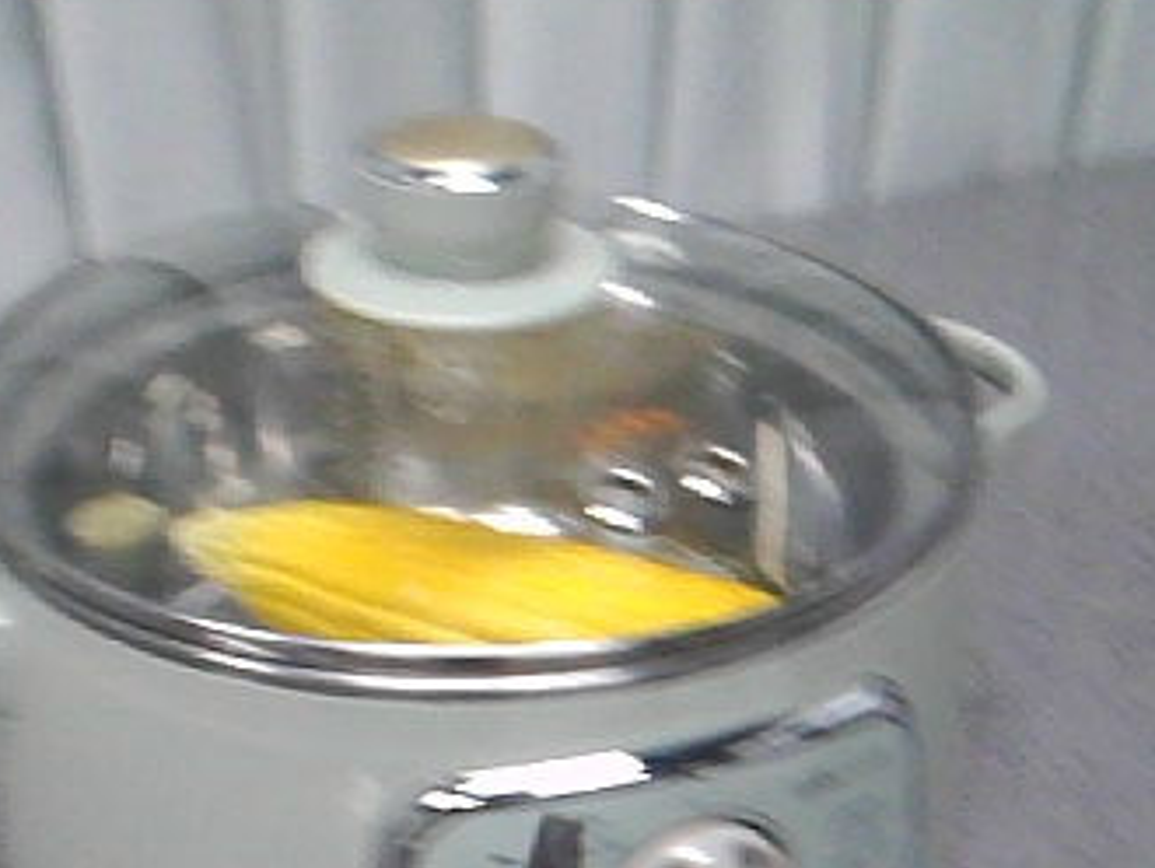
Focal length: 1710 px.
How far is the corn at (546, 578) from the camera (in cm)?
44.9
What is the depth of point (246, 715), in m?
0.318
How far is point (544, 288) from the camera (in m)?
0.375
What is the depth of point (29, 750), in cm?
36.6
